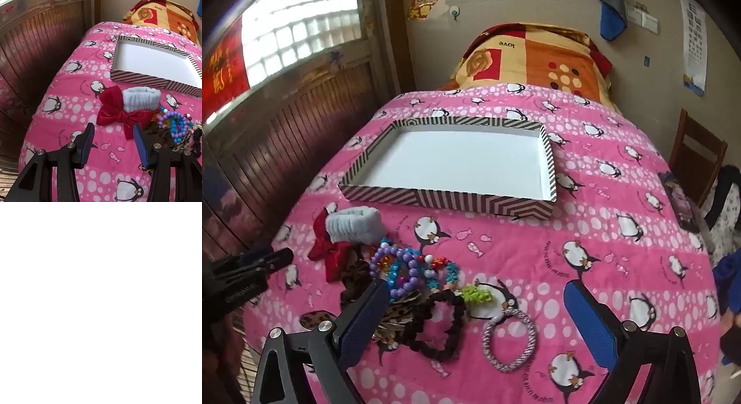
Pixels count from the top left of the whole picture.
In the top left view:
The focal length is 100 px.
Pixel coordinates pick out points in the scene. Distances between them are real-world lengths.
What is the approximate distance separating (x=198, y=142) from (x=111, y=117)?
7.69 inches

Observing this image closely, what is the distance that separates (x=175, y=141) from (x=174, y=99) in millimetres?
119

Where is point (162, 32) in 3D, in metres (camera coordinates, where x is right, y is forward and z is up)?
(0.332, 0.418, 0.385)

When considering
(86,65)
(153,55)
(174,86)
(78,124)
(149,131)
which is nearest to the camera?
(149,131)

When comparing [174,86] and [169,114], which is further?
[174,86]

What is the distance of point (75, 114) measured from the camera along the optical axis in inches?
8.39

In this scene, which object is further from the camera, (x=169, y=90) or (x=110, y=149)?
(x=169, y=90)

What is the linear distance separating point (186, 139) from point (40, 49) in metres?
0.520

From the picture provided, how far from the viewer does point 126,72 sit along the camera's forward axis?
0.750ft

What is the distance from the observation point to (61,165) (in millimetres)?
58

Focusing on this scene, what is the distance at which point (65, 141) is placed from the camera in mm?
183

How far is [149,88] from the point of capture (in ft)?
0.662

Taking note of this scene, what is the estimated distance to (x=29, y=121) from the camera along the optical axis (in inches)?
12.82

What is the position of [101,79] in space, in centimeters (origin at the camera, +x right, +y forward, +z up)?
(0.1, 26.8, 5.6)

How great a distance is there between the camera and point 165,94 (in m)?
0.235

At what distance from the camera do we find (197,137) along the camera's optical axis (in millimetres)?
137

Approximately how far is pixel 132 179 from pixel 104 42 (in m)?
0.443

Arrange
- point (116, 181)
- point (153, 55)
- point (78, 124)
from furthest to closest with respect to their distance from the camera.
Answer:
point (153, 55)
point (78, 124)
point (116, 181)

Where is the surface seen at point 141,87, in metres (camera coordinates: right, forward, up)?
(0.083, 0.205, 0.029)

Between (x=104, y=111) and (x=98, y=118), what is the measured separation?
0.73 inches

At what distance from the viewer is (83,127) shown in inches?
7.84

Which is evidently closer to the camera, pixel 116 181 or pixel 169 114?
pixel 116 181

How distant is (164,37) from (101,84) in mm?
466
